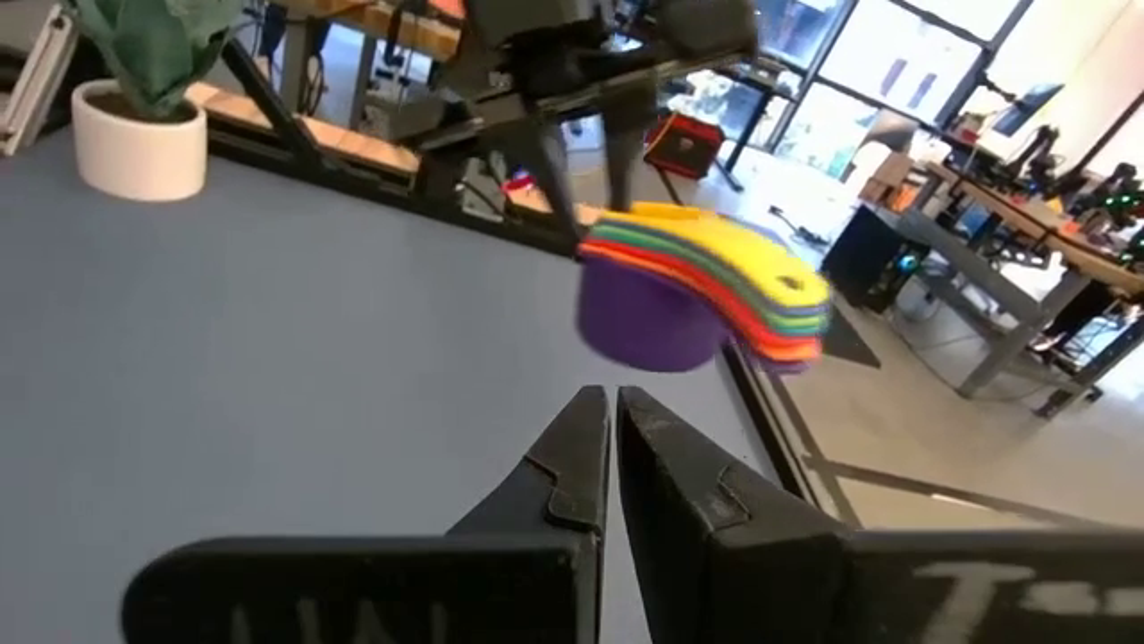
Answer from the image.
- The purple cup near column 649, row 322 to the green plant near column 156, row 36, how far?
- About 459 mm
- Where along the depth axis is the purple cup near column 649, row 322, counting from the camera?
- About 282 mm
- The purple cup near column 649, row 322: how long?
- About 73 mm
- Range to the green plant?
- About 454 mm
